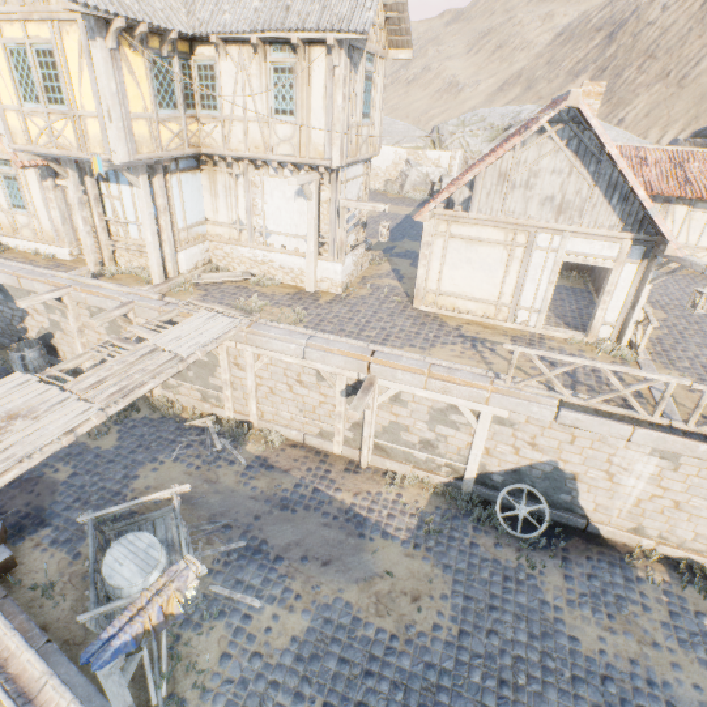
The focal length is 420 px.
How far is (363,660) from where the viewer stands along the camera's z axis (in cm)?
795

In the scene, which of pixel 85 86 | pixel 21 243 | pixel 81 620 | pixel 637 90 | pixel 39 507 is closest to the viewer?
pixel 81 620

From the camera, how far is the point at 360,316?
12.4m

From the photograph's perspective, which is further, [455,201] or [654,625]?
[455,201]

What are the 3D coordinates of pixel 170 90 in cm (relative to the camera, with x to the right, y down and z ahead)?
(-497, -716, 1087)

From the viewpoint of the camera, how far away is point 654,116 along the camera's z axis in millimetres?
42721

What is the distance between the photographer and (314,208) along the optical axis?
40.4 feet

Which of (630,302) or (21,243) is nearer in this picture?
(630,302)

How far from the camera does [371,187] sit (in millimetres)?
30324

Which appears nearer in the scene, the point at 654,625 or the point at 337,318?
the point at 654,625

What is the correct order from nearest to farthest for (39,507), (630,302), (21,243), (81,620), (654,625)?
(81,620) → (654,625) → (39,507) → (630,302) → (21,243)

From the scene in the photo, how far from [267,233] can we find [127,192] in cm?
457

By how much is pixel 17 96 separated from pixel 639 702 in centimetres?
1857

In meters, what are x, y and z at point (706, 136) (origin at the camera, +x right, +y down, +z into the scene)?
(23.42, -14.49, 27.30)

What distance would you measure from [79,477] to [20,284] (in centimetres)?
721

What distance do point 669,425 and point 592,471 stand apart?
1.84 m

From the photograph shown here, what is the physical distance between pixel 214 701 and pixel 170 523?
3.16 meters

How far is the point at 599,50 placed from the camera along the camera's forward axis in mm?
56735

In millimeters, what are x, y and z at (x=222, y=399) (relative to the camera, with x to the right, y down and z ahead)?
(-4041, 1367, 12948)

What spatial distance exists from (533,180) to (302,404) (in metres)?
8.42

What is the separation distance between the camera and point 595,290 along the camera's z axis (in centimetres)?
1470

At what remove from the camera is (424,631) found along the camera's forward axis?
842 centimetres

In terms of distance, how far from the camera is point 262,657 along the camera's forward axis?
7.87m
